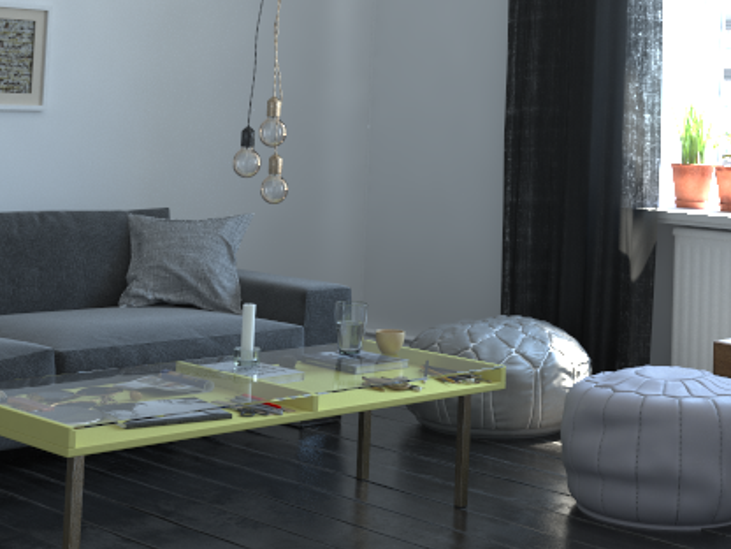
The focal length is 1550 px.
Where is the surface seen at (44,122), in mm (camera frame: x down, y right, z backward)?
(-594, -1231, -6139)

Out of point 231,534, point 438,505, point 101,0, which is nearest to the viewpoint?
point 231,534

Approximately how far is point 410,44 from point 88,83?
1517mm

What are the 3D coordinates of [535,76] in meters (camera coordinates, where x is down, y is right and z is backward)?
(-0.79, 0.68, -6.21)

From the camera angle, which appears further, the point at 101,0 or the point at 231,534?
the point at 101,0

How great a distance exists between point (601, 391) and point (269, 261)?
2.72m

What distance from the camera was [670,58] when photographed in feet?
20.4

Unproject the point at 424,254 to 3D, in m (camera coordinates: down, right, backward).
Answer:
(-0.09, 0.26, -6.99)

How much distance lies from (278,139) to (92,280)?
1852 mm

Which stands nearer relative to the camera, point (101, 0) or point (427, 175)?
point (101, 0)

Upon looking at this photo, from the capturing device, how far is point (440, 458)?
17.1 ft

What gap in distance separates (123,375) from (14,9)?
5747 mm

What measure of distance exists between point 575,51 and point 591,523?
2250mm

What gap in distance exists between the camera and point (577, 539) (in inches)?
169

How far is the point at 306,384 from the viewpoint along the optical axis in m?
10.8

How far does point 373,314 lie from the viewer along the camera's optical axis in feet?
23.8

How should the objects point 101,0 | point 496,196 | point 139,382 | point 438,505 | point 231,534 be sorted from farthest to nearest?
point 139,382
point 496,196
point 101,0
point 438,505
point 231,534

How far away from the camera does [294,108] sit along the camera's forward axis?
22.7 feet

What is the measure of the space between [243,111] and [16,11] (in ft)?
3.75

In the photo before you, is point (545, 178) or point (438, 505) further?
point (545, 178)

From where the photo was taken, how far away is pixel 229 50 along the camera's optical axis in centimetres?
666

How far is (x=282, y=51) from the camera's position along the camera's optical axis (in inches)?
270

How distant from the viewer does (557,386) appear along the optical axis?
548 centimetres
